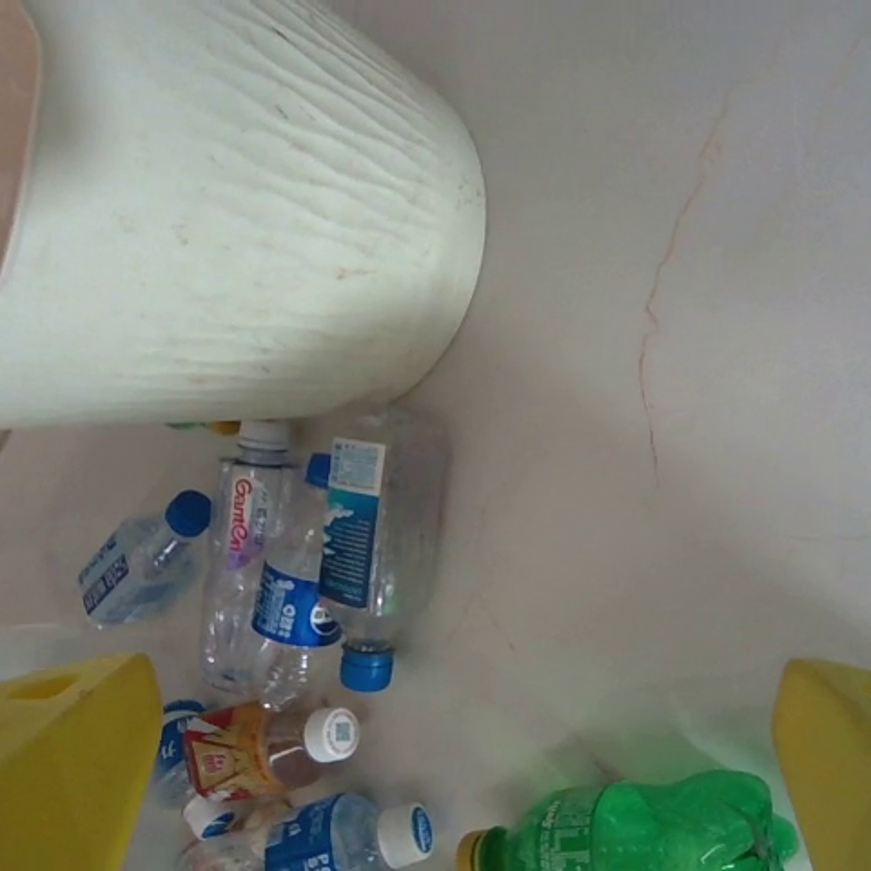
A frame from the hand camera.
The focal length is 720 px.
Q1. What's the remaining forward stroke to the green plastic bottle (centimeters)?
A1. 11.7

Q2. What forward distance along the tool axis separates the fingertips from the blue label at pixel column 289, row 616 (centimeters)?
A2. 25.8

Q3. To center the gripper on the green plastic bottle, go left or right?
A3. right

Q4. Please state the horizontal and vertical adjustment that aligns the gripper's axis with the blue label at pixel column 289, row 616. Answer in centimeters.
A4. left 10.3, then down 21.2

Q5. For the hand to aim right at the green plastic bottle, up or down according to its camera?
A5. down

